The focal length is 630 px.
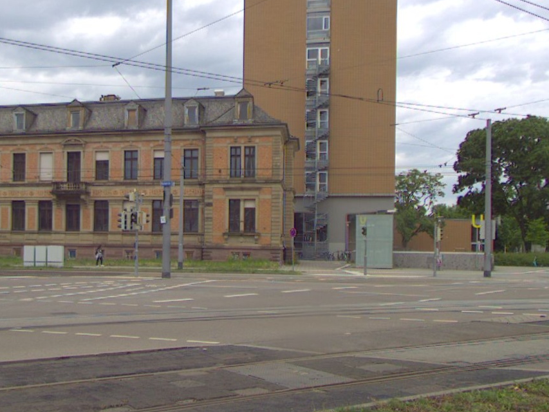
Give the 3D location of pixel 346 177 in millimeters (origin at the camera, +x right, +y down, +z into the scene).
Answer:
(8168, -3163, 79089)

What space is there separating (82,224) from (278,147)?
18.1m

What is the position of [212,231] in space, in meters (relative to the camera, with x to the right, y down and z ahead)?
(-5.10, 1.95, 51.52)

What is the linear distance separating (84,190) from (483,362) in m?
47.8

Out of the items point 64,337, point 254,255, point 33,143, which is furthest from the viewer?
point 33,143

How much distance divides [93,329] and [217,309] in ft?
15.2

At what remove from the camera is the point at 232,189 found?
5160 cm

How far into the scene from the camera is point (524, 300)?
1999 centimetres

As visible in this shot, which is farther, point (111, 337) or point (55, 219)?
point (55, 219)

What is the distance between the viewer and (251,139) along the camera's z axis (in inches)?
2041

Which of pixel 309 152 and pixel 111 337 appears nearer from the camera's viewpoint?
pixel 111 337

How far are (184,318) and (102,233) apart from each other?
42.2m

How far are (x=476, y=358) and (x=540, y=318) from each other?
5.75m

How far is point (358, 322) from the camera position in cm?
1287

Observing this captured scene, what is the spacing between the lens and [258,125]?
170 feet

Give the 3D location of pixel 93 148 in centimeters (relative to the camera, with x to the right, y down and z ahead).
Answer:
(-1557, -486, 5332)

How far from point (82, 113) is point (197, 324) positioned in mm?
46662

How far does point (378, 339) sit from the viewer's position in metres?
10.6

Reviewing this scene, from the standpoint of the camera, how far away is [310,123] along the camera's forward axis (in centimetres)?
7965

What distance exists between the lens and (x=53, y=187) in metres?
51.8

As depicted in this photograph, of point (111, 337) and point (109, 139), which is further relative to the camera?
point (109, 139)

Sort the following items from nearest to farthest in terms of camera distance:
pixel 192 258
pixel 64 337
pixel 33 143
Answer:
1. pixel 64 337
2. pixel 192 258
3. pixel 33 143

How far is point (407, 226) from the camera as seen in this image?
271 ft
